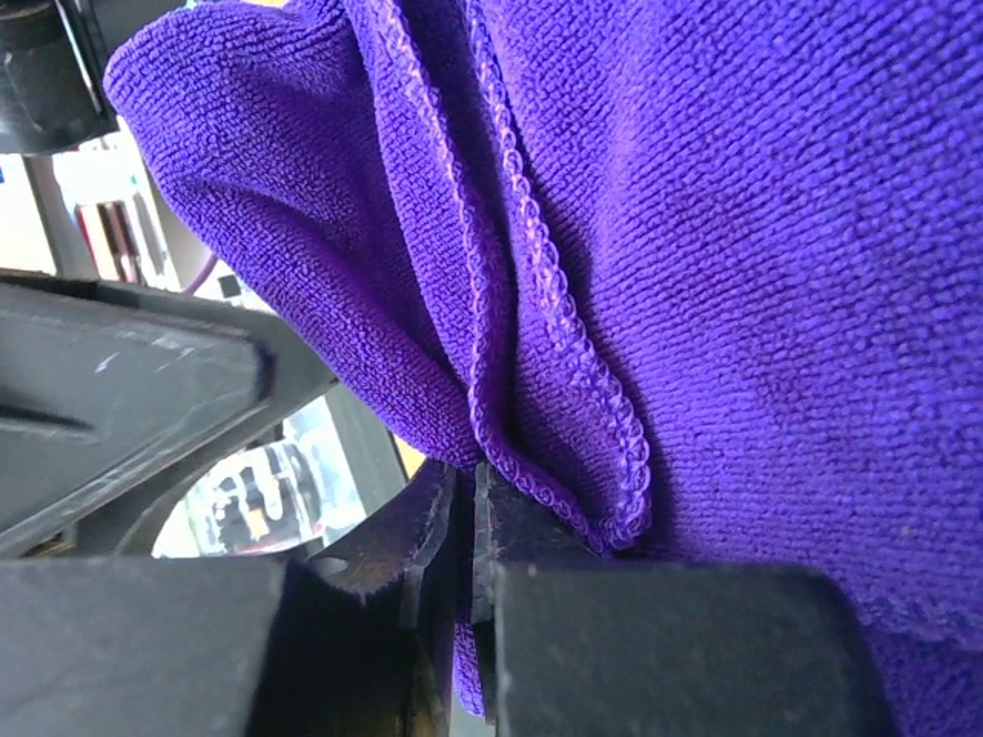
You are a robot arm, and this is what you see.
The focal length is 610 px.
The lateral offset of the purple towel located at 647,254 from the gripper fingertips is 0.025 m to the right.
